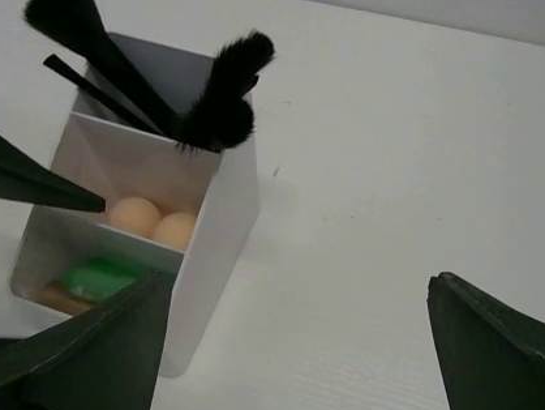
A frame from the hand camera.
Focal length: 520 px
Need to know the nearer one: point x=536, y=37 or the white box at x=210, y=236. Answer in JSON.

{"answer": "white box at x=210, y=236"}

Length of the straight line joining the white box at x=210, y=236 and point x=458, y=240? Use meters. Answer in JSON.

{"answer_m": 0.187}

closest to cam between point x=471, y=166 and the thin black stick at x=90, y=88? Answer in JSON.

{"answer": "thin black stick at x=90, y=88"}

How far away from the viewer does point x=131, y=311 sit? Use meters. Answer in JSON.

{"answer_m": 0.120}

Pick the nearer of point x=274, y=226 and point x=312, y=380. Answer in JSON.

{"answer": "point x=312, y=380"}

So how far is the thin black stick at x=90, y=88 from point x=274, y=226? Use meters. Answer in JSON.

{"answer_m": 0.156}

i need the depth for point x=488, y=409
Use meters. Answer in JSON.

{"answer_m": 0.102}

